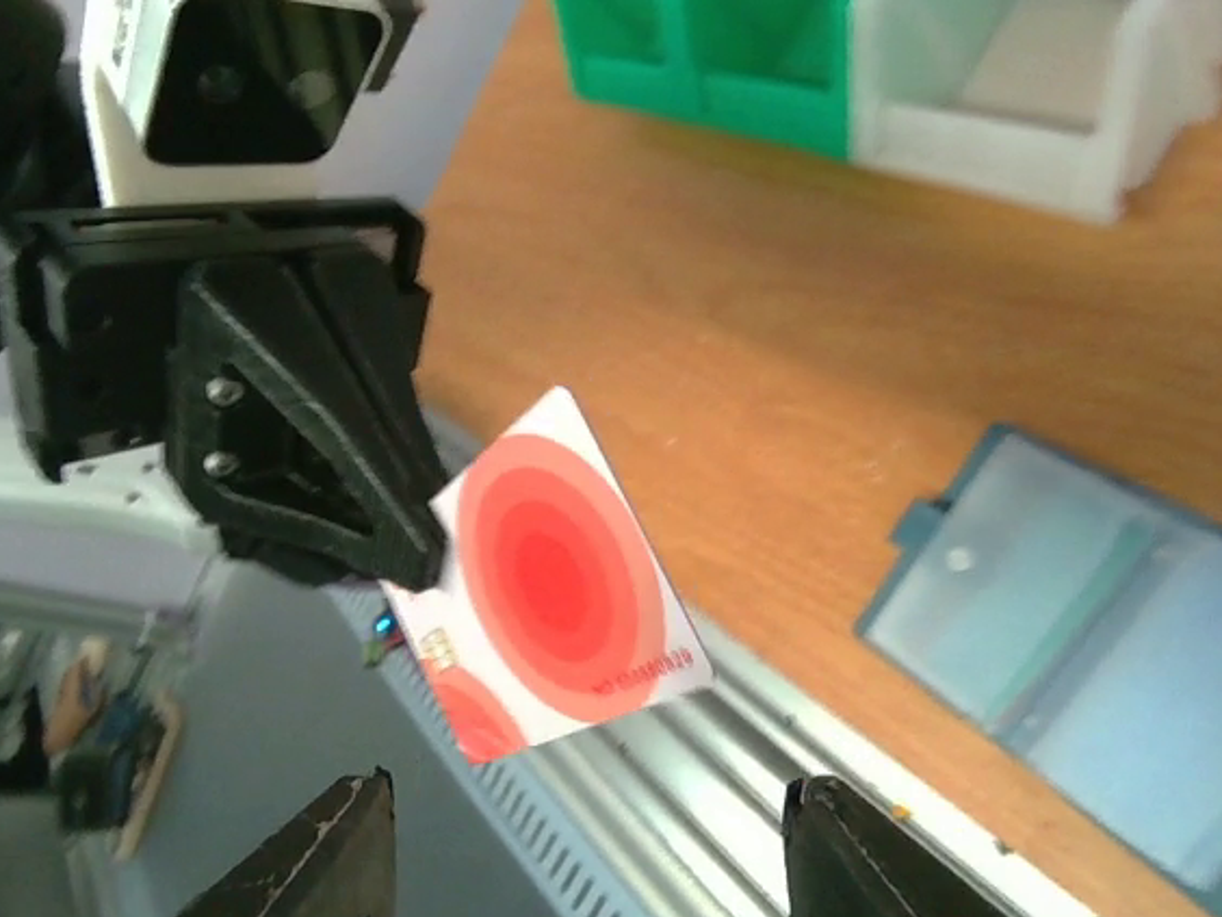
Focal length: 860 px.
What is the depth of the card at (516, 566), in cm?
15.7
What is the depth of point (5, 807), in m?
0.973
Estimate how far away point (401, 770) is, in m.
0.543
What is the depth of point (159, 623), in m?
0.799
